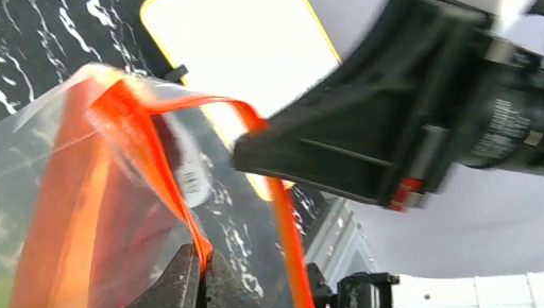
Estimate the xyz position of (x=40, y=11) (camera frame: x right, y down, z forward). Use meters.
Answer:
(-0.239, -0.149, 0.460)

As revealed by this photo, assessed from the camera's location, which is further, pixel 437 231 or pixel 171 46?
pixel 437 231

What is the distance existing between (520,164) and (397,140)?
74 mm

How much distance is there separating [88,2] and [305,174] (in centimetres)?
40.0

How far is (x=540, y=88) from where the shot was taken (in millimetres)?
247

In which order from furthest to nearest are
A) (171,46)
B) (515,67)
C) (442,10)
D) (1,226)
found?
(171,46) > (1,226) > (515,67) > (442,10)

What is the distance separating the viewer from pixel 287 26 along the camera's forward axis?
632 mm

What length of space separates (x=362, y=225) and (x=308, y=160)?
65.6 cm

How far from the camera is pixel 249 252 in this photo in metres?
0.60

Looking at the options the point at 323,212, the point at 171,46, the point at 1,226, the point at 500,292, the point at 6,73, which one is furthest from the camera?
the point at 323,212

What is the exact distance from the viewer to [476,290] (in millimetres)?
511

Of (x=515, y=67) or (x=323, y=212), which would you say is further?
(x=323, y=212)

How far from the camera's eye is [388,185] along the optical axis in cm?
24.7

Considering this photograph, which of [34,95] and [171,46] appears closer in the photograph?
[34,95]

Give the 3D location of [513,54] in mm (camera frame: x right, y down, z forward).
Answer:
(102, -42, 217)

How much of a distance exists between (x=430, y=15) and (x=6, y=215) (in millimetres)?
338

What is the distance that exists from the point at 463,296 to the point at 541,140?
1.024ft

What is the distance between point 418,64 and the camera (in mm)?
225

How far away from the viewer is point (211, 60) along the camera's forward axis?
22.87 inches

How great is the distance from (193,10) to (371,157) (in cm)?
40.0

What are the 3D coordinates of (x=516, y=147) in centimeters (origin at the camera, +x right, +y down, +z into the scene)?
(12.3, -0.3, 25.2)

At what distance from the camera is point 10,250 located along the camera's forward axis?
0.34 metres

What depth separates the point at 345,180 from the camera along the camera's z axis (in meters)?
0.25
